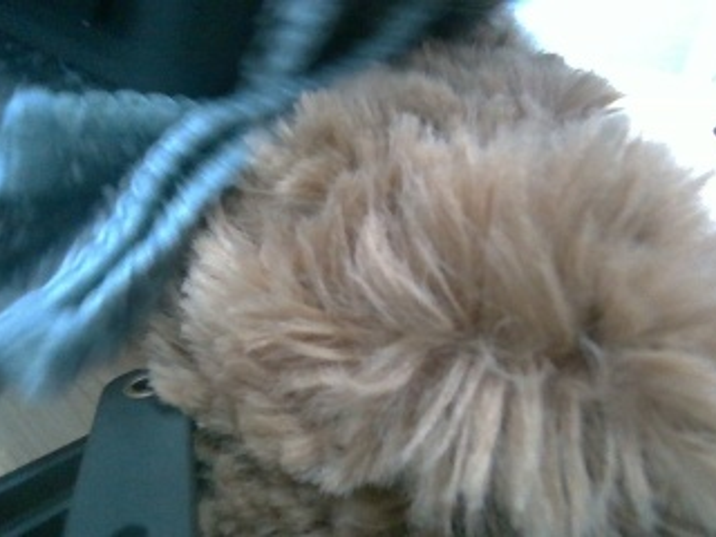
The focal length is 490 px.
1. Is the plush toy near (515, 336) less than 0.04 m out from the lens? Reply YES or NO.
NO
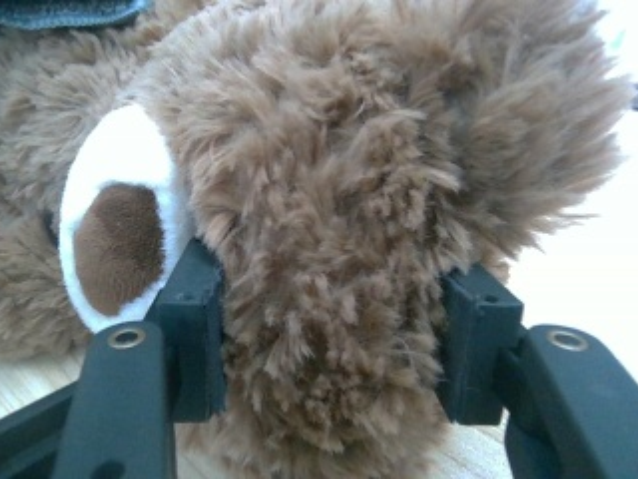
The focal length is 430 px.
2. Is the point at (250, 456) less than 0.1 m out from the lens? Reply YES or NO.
YES
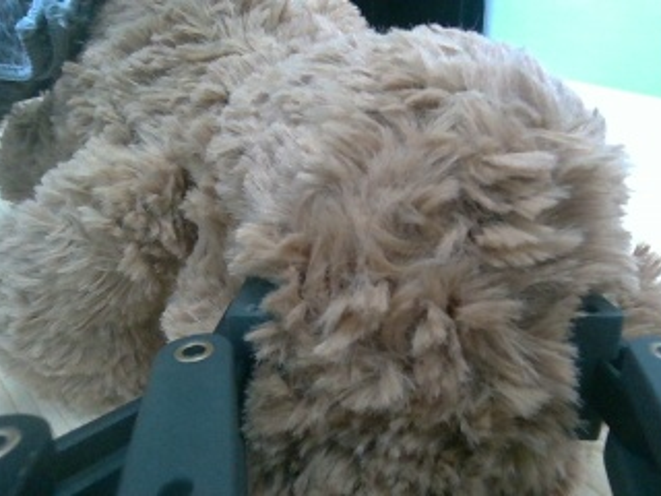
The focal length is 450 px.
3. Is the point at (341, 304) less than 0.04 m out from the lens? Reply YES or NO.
NO
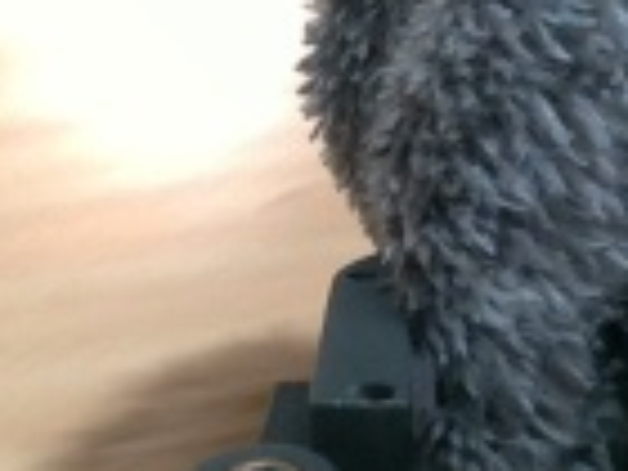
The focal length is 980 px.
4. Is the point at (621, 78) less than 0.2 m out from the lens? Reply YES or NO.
YES
